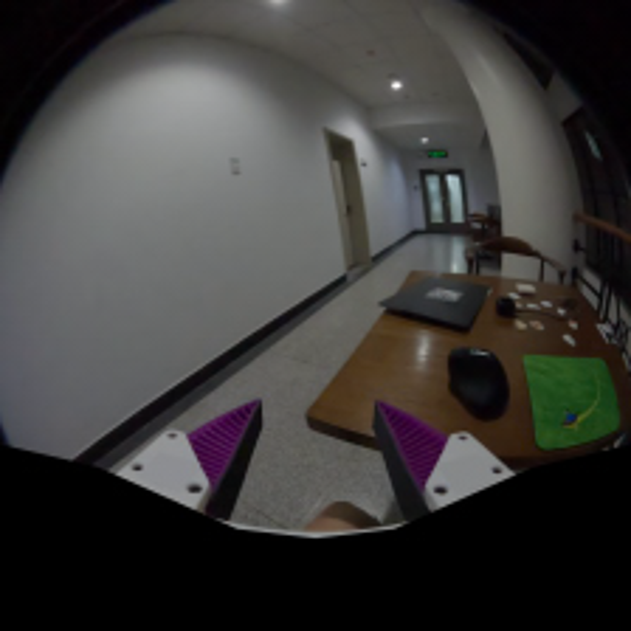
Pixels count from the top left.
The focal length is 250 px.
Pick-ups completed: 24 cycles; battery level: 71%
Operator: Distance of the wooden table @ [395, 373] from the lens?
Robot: The z-distance from the camera to the wooden table @ [395, 373] is 37.0cm.
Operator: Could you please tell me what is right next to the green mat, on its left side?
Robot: The black mouse is next to the green mat.
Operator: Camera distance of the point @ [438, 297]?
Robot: The picture puts the point @ [438, 297] at a depth of 58.1cm.
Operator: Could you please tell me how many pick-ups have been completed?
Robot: 24 cycles
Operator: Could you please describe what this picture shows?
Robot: A gripper with purple ridged fingers is in a corridor beside a wooden table holding a black mouse, a green mat, a flat dark laptop-like object and some small pale pieces.
